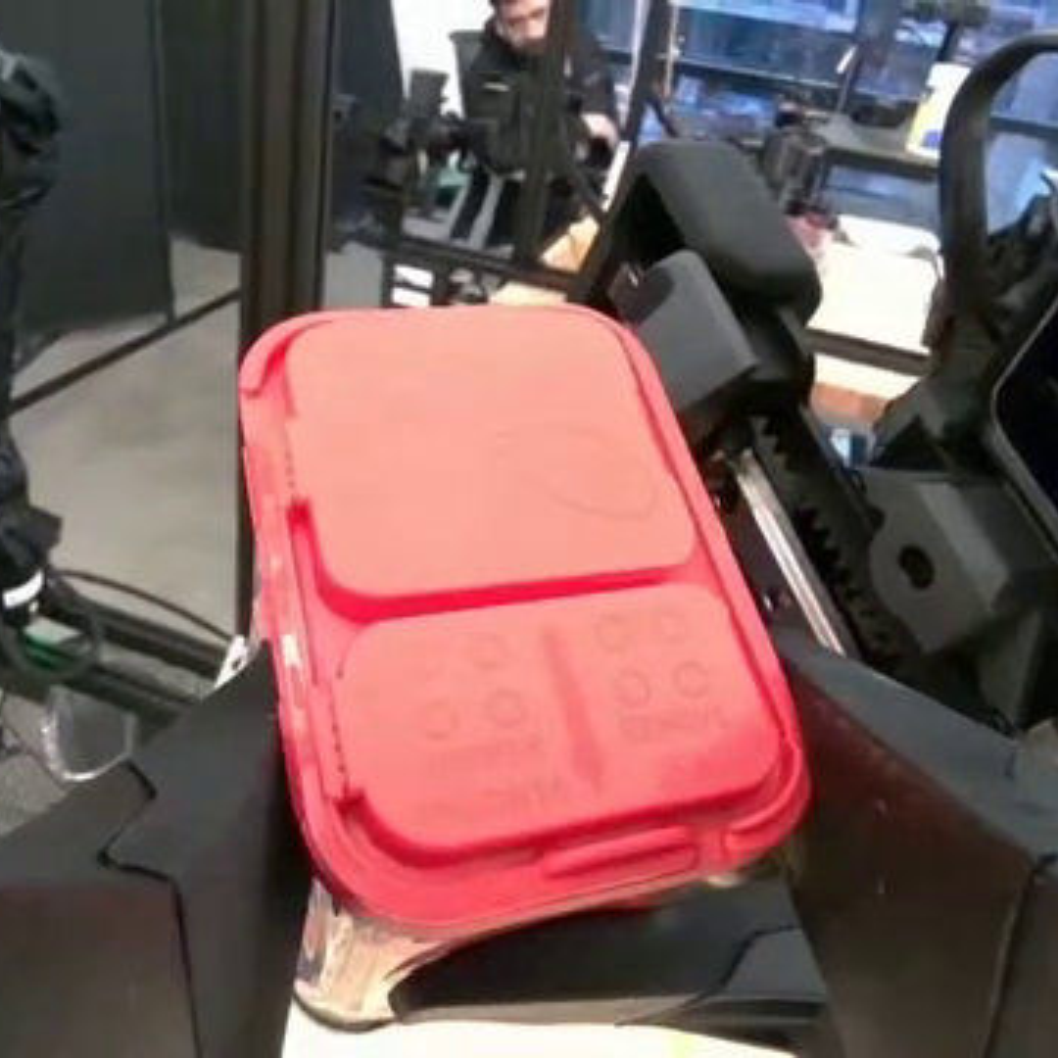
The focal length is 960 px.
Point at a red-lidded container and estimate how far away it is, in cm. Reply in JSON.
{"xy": [548, 765], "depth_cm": 7.9}
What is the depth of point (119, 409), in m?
3.00
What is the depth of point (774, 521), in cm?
16.6
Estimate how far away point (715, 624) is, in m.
0.09
